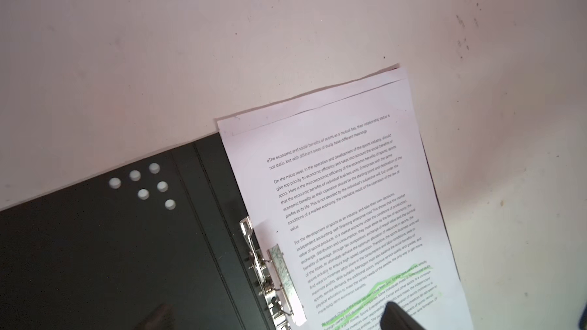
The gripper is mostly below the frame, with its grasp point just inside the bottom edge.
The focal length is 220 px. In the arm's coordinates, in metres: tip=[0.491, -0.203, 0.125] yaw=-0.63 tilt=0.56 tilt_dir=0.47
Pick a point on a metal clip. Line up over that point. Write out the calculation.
Metal clip: at (263, 272)
Spot straight below the gripper: (238, 257)
Error right in the picture ≈ 0.023 m
Error up in the picture ≈ -0.015 m
Picture right, in the arm's axes = (cos(yaw), sin(yaw)) = (cos(-0.63), sin(-0.63)) = (0.808, -0.589)
Picture up, in the arm's axes = (-sin(yaw), cos(yaw)) = (0.589, 0.808)
Move = error right × picture right + error up × picture up = 0.023 × (0.808, -0.589) + (-0.015) × (0.589, 0.808) = (0.010, -0.026) m
New position = tip + move = (0.491, -0.203) + (0.010, -0.026) = (0.501, -0.229) m
Distance to move = √(0.010² + (-0.026)²) = 0.028 m
Lined up to begin with (within 0.02 m)? 0.028 ≥ 0.02, so no
